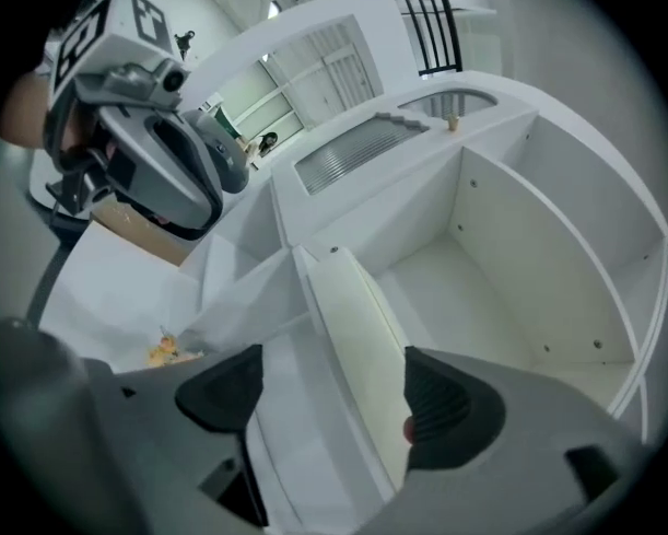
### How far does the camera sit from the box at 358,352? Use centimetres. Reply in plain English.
The camera sees the box at 358,352 at a depth of 13.8cm.

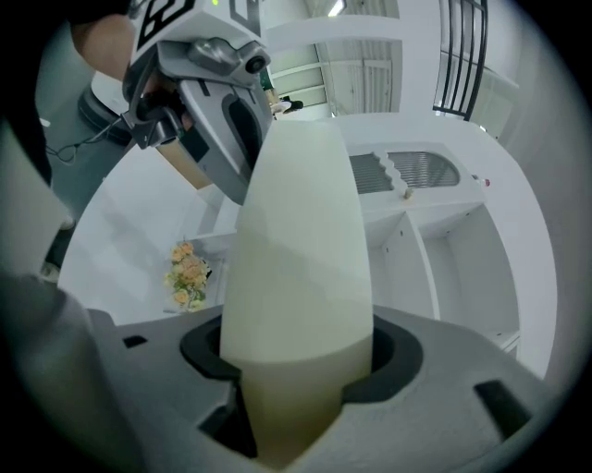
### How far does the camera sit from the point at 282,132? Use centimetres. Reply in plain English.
The camera sees the point at 282,132 at a depth of 11.0cm.

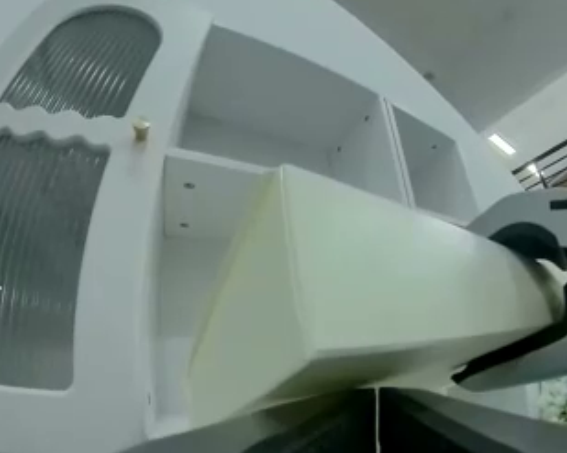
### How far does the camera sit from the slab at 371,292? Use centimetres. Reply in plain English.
The camera sees the slab at 371,292 at a depth of 6.5cm.

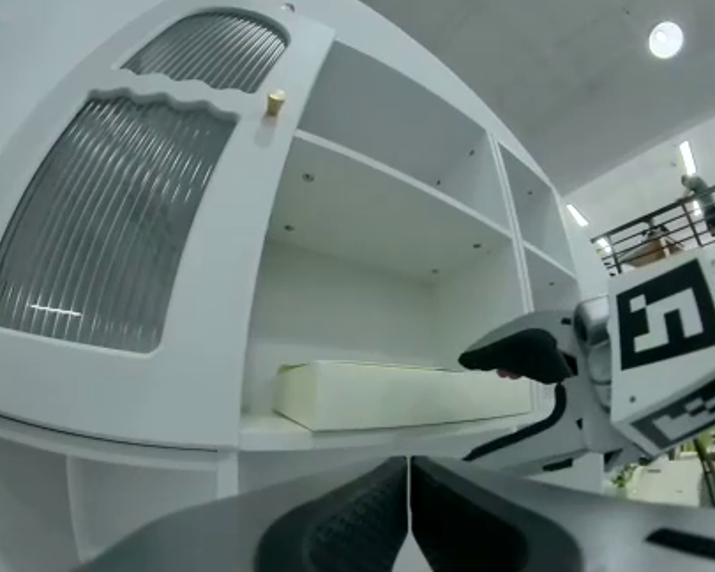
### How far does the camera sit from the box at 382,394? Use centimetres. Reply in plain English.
The camera sees the box at 382,394 at a depth of 22.1cm.

